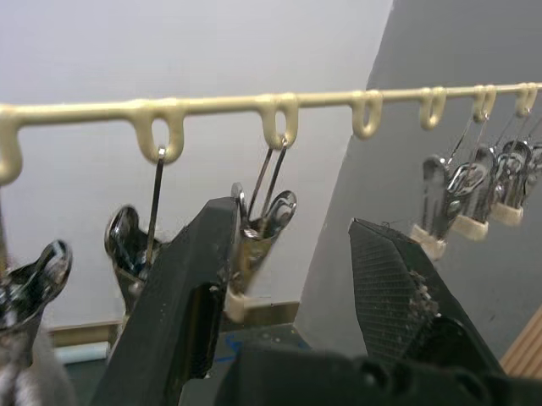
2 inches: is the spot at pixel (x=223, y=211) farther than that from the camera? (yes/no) yes
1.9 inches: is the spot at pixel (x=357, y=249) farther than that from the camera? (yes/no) yes
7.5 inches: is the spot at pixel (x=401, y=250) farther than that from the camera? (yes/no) no
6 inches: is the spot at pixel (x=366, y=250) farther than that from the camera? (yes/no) no
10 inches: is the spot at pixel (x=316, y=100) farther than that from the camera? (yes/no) no
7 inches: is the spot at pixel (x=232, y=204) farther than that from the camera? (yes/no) no
